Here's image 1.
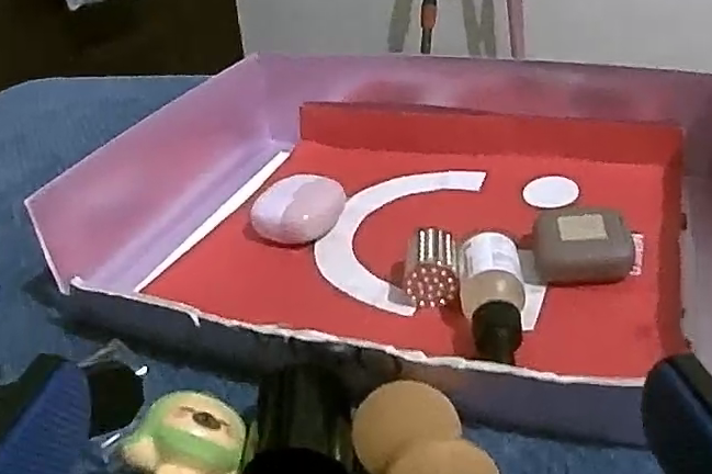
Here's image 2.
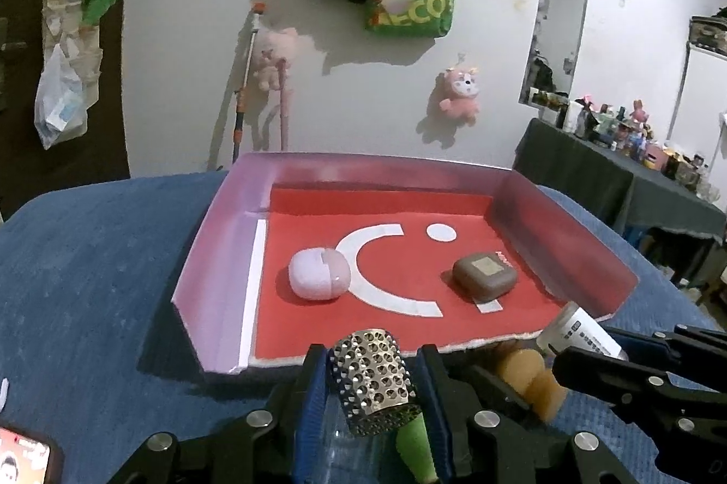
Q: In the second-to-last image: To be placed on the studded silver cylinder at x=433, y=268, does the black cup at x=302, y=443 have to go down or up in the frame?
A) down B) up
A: B) up
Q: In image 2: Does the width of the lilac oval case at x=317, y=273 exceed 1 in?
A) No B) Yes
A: B) Yes
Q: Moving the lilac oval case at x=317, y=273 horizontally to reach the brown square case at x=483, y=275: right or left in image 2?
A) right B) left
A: A) right
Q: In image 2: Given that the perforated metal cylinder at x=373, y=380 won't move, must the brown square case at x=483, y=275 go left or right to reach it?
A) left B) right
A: A) left
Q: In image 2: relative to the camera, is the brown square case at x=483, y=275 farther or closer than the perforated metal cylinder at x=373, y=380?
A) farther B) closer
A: A) farther
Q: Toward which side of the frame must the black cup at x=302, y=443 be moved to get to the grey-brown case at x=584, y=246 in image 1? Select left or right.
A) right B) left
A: A) right
